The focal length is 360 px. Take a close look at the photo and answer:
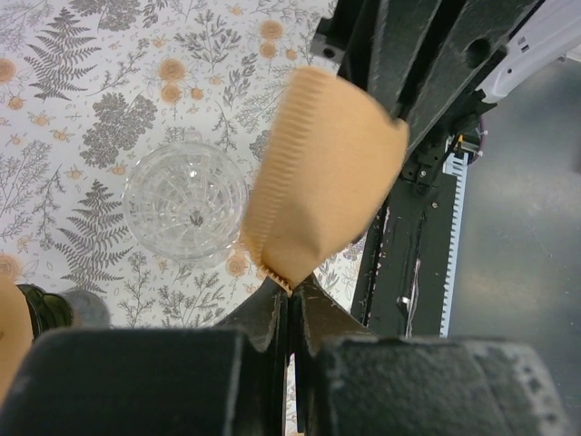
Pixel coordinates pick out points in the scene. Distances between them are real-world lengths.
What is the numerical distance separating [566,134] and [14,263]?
92.0 centimetres

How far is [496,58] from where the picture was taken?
14.6cm

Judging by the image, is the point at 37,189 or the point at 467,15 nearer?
the point at 467,15

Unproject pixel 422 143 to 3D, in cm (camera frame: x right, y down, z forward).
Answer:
(20.8, -12.3, 58.4)

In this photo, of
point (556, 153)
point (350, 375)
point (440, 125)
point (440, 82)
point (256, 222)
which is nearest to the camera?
point (350, 375)

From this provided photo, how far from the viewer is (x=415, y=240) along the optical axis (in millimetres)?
558

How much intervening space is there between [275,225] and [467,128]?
497 mm

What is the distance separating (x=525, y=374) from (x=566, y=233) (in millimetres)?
734

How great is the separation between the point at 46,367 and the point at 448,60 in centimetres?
13.1

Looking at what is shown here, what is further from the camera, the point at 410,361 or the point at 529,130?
the point at 529,130

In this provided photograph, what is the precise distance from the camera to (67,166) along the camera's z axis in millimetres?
496

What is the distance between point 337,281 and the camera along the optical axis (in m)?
0.53

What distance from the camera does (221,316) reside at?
0.49 m

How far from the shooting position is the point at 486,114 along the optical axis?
637 millimetres

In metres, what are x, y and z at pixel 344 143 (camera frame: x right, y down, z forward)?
(0.013, -0.020, 0.092)

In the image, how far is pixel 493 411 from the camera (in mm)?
29

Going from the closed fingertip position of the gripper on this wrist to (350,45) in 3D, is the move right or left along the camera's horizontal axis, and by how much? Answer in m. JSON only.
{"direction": "right", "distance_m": 0.025}

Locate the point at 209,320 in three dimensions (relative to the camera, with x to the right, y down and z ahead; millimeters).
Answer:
(-118, 138, 485)

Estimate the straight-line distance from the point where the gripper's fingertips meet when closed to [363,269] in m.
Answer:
0.41

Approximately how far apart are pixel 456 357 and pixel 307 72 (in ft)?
0.26

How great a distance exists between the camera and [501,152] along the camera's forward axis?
2.051 feet

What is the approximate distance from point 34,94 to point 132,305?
1.109 feet

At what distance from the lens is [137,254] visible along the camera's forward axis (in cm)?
48.8

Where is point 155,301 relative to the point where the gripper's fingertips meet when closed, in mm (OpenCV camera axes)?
(-187, 91, 329)

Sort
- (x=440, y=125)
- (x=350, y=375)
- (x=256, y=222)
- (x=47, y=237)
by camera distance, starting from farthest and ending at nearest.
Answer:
(x=440, y=125), (x=47, y=237), (x=256, y=222), (x=350, y=375)

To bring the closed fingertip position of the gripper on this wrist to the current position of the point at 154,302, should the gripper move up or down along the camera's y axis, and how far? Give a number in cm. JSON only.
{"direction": "down", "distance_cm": 9.4}

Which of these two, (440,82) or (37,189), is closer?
(440,82)
